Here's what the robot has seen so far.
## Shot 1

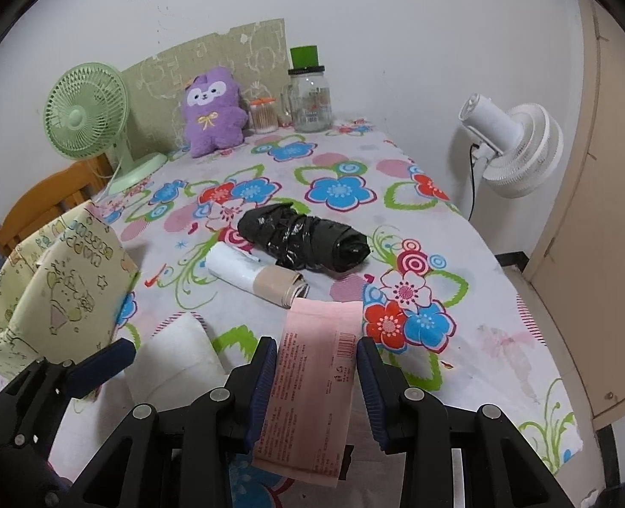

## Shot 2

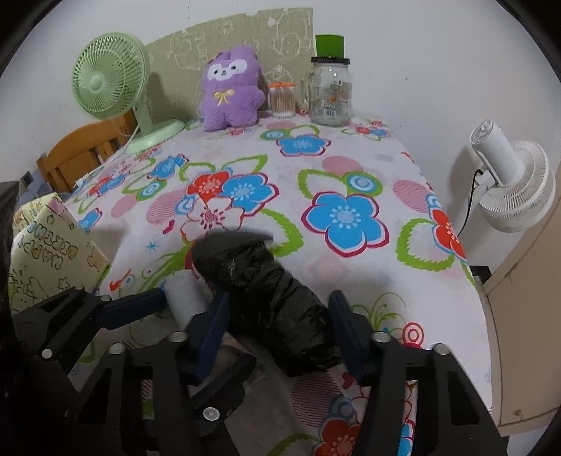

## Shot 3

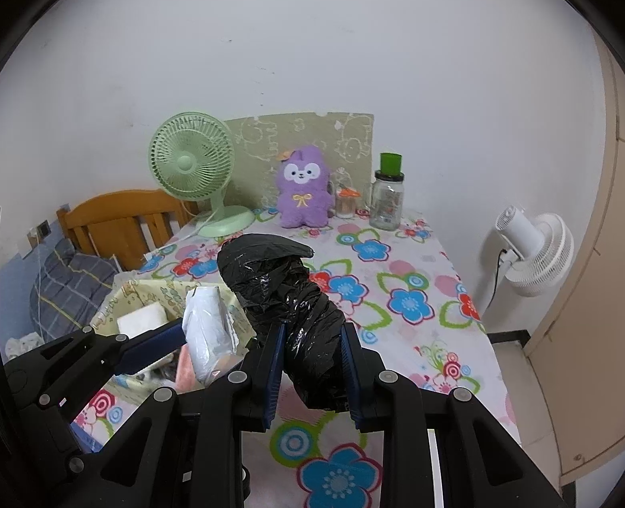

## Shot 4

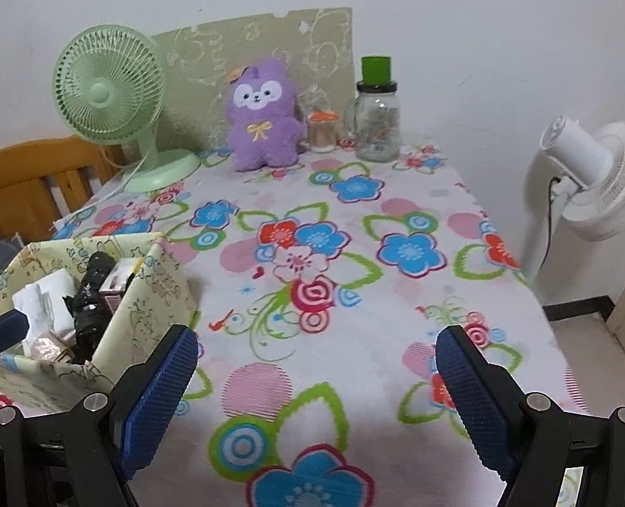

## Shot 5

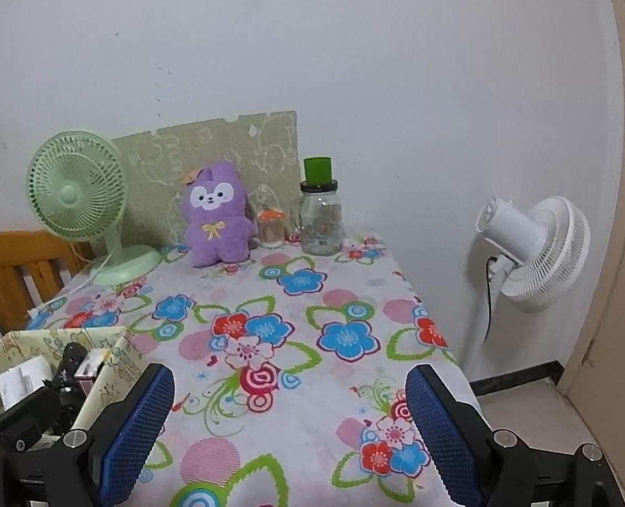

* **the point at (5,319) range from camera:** 76.5 cm
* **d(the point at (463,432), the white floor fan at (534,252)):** 73.5 cm
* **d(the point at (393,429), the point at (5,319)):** 119.6 cm
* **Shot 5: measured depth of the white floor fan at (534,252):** 64.4 cm
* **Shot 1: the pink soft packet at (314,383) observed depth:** 10.7 cm
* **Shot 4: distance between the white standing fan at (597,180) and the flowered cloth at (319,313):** 65.0 cm
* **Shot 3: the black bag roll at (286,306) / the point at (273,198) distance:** 65.9 cm
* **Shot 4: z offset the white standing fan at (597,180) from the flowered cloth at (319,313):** 20.1 cm
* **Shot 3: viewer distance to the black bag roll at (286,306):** 11.9 cm
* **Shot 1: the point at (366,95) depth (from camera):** 57.3 cm
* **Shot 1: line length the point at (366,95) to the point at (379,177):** 40.0 cm
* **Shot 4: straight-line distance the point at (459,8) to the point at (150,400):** 77.6 cm
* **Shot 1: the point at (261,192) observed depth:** 32.2 cm
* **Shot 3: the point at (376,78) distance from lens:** 51.8 cm
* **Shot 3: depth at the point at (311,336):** 11.0 cm
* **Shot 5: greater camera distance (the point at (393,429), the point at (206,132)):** the point at (206,132)
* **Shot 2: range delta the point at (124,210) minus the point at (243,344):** 11.6 cm
